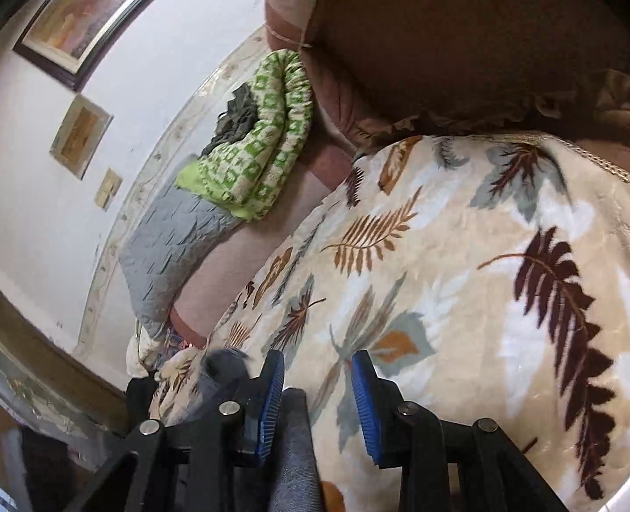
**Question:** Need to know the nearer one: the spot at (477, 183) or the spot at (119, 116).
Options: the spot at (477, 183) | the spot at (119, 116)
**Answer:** the spot at (477, 183)

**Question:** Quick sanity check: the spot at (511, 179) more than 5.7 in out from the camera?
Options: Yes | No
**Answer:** Yes

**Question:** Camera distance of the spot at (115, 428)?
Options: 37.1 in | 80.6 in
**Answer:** 37.1 in

